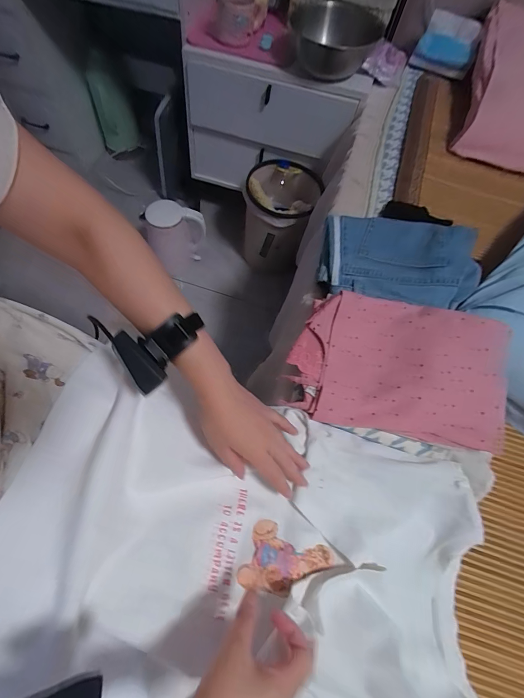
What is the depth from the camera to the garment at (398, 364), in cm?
43.2
